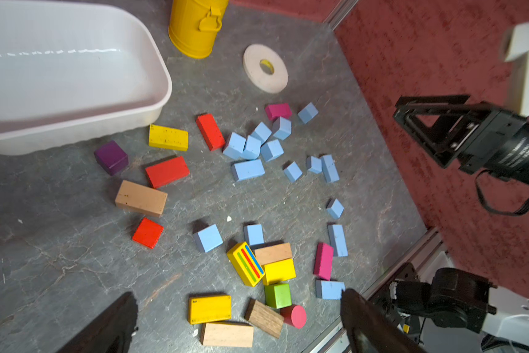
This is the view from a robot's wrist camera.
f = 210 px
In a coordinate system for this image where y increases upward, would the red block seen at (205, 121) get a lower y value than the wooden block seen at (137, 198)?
No
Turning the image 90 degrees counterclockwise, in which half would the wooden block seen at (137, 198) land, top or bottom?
Bottom
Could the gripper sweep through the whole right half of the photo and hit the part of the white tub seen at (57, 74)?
No
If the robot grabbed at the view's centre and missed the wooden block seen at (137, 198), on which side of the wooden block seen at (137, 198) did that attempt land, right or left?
Right
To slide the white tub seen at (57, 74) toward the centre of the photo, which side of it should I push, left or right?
Left
